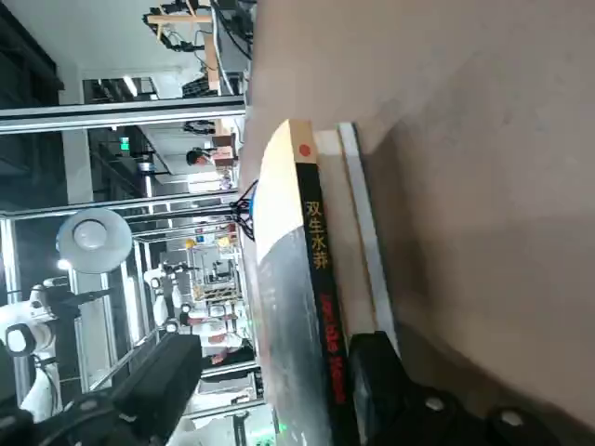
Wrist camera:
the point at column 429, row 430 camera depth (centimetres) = 8.4
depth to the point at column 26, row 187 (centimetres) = 407.5
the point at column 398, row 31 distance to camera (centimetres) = 15.6
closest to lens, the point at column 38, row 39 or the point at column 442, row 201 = point at column 442, row 201
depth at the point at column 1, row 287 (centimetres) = 219.9
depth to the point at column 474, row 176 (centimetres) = 12.0
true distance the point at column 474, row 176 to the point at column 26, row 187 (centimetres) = 510.1
